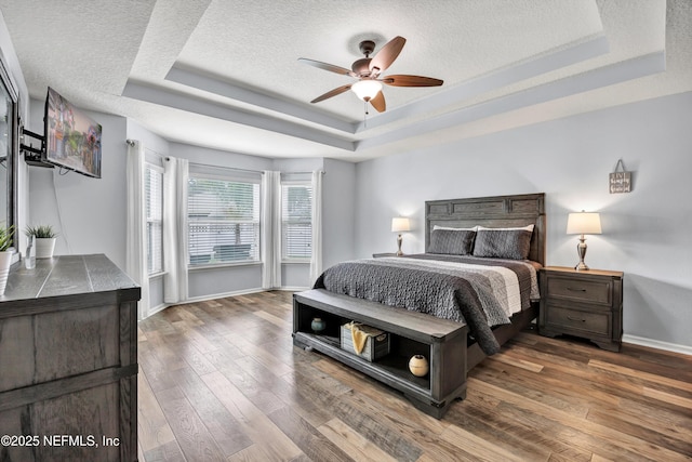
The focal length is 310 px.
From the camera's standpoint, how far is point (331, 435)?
1.79m

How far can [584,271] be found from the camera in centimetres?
322

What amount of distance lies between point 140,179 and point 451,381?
153 inches

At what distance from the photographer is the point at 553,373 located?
2.53 meters

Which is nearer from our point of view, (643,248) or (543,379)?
(543,379)

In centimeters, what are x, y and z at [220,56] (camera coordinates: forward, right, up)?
(281, -113, 156)

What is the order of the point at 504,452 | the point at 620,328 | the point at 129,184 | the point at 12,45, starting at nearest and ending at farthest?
the point at 504,452, the point at 12,45, the point at 620,328, the point at 129,184

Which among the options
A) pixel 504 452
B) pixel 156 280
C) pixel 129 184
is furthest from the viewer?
pixel 156 280

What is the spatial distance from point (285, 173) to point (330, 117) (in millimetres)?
1634

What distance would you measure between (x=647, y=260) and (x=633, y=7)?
2.37 metres

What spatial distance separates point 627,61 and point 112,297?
13.1ft

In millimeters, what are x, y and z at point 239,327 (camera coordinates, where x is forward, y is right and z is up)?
(3650, -1240, -1120)

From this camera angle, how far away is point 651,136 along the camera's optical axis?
3088mm

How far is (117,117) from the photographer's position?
3541mm

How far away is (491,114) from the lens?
11.5ft

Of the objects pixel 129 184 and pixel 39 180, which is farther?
pixel 129 184

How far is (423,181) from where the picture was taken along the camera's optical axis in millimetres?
4973

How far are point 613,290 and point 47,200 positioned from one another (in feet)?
18.3

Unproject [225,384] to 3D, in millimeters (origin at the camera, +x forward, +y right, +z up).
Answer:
(2361, -908, -1156)

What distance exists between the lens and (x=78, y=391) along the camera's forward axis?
1.13 meters

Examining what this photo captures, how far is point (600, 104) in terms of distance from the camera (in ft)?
10.5

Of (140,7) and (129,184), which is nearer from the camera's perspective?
(140,7)

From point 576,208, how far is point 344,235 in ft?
11.6
